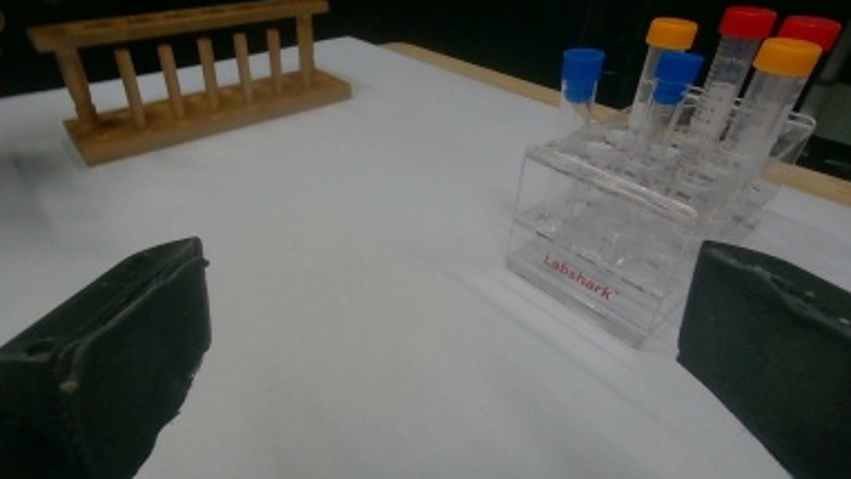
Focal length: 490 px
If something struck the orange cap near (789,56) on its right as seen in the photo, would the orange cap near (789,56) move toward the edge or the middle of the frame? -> The middle.
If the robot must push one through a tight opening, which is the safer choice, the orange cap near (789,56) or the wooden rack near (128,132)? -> The orange cap.
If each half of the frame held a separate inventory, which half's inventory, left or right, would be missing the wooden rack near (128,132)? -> Right.
